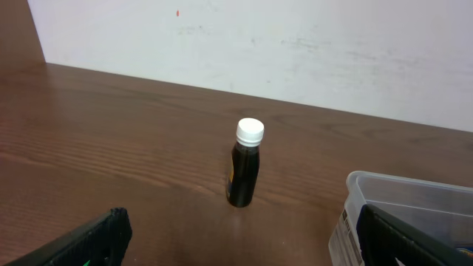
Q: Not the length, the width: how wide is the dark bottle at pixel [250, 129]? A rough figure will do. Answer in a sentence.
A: For the dark bottle at pixel [250, 129], the width is 3 cm.
